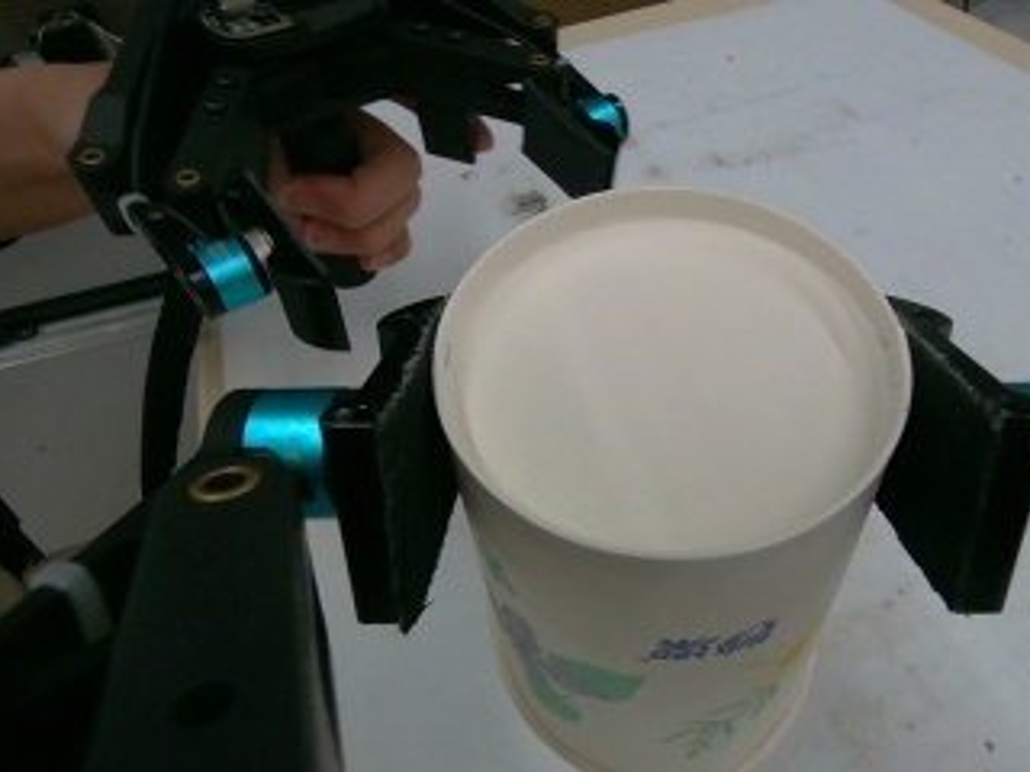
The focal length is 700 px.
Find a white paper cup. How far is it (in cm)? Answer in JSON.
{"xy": [674, 361], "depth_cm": 8.9}
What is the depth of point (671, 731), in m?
0.101
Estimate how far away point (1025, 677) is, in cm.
20.7
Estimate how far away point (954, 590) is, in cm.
8.3
